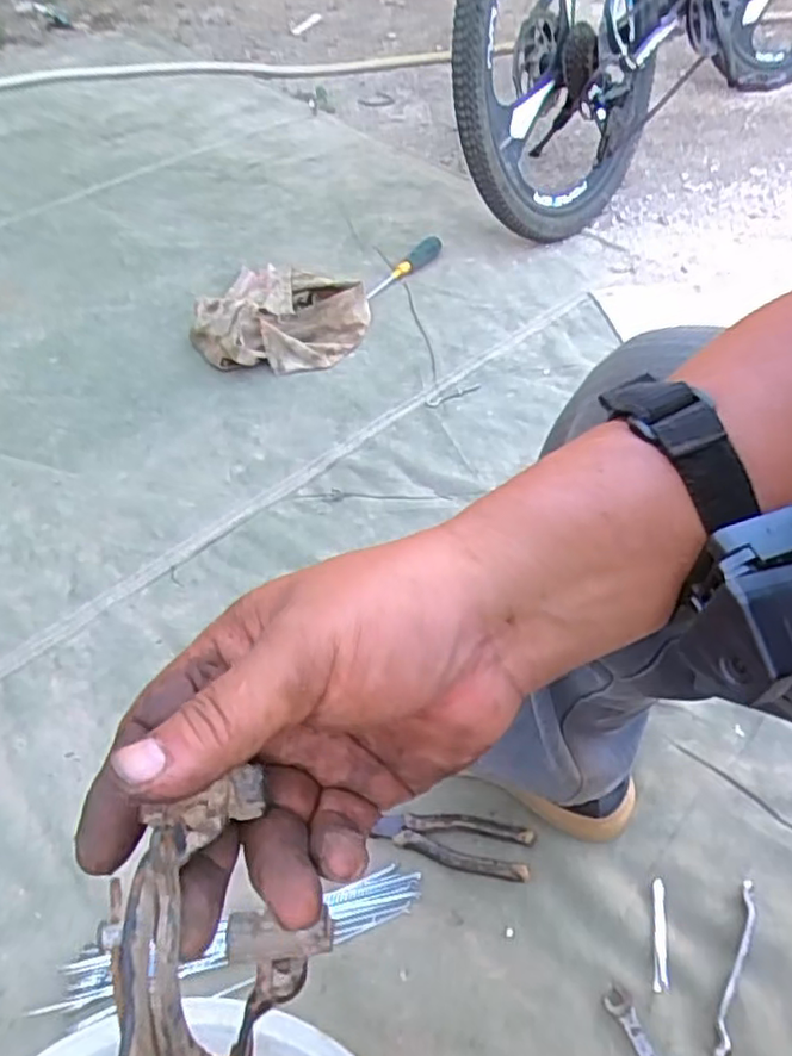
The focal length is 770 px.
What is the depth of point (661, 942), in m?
0.63
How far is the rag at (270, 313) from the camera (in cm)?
117.5
